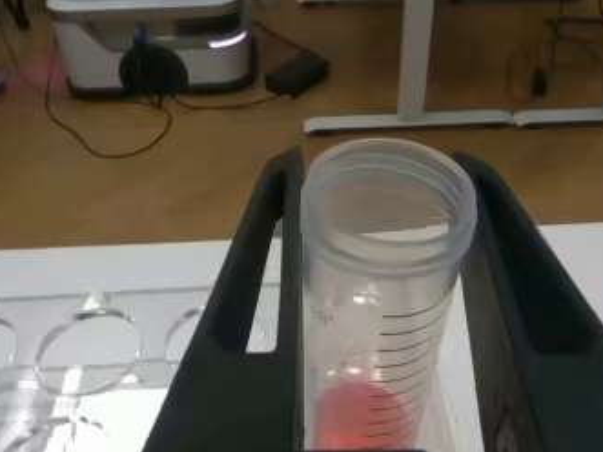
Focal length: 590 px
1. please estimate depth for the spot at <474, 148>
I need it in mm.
I'd say 1566 millimeters.
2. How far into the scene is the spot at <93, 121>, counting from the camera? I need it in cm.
Close to 174.8 centimeters.
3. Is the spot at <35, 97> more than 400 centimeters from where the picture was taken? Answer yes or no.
No.
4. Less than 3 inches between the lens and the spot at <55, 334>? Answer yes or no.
No.
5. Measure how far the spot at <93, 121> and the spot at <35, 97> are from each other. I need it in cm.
That's roughly 27.2 centimeters.
